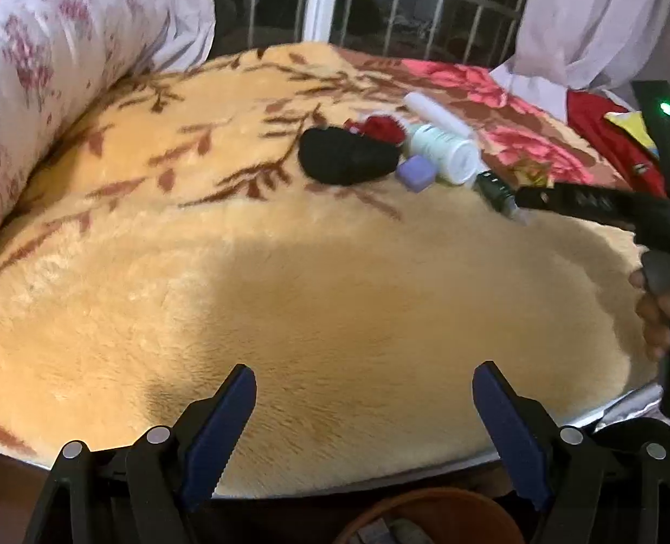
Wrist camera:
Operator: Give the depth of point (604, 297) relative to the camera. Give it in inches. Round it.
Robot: I'd estimate 7 inches.
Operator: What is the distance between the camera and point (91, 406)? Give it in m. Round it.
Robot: I'd say 0.12 metres.
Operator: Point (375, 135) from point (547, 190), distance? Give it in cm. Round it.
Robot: About 16 centimetres apart.
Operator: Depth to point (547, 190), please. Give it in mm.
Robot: The camera is 194 millimetres from point (547, 190).
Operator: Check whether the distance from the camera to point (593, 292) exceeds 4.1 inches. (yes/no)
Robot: yes
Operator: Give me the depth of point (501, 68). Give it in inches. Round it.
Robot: That's 24 inches.
